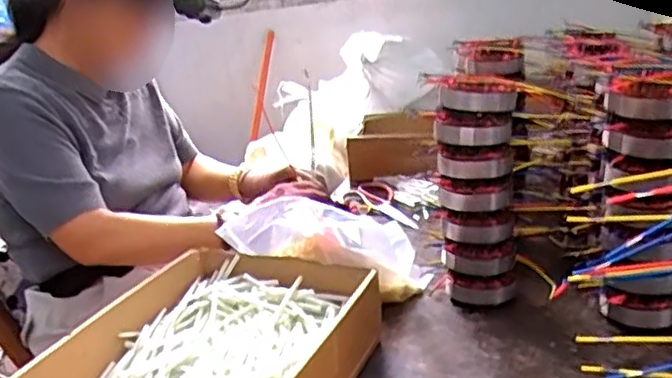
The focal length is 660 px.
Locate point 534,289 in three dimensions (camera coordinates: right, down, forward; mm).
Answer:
(242, 122, 809)

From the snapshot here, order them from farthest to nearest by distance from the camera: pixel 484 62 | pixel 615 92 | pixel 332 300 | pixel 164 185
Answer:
pixel 164 185 > pixel 484 62 > pixel 332 300 > pixel 615 92

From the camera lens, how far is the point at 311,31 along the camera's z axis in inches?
79.37

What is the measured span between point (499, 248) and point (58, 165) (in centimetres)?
61.0

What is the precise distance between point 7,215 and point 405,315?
0.626 metres

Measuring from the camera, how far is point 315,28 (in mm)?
2013

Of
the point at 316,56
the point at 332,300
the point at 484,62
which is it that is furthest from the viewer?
the point at 316,56

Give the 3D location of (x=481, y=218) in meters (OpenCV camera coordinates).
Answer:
(0.171, 0.035, 0.780)

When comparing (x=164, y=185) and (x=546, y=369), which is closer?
(x=546, y=369)

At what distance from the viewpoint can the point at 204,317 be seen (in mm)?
721

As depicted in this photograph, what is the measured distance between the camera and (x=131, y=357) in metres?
0.665

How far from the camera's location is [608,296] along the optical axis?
0.729m

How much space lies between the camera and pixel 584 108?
0.797 metres

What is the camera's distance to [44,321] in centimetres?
102.8

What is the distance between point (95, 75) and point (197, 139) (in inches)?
42.29

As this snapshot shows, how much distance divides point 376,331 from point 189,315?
204 millimetres

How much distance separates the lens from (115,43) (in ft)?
3.482

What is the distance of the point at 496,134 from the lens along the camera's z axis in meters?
0.752

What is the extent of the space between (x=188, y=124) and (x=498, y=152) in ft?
4.762

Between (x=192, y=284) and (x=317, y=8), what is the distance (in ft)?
4.670

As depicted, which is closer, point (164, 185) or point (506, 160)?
point (506, 160)

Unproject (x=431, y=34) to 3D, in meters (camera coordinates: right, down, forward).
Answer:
(0.297, -0.481, 2.065)

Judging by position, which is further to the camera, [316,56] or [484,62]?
[316,56]
